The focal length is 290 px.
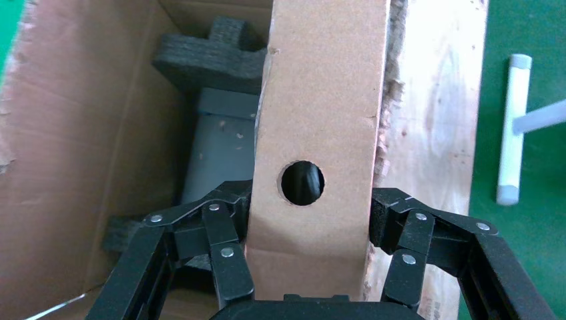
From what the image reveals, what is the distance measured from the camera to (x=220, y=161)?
444 millimetres

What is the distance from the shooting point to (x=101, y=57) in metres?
0.310

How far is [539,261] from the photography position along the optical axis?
0.619 m

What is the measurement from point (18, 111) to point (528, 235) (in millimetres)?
882

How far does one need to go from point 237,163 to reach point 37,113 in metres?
0.242

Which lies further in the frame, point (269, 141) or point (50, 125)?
point (50, 125)

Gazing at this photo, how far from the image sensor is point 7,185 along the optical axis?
244 millimetres

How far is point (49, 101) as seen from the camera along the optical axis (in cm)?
26.5

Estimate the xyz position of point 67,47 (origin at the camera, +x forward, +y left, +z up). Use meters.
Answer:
(0.271, 0.204, 0.109)

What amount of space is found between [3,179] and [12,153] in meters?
0.022

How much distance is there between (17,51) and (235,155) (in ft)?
0.870

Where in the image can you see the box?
[320,100]

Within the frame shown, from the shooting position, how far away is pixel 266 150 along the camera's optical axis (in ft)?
0.414

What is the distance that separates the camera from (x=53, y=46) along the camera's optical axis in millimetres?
258

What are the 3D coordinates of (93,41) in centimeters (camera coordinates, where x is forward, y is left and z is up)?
(29.7, 19.7, 12.6)

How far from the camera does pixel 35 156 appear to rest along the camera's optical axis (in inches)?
10.35
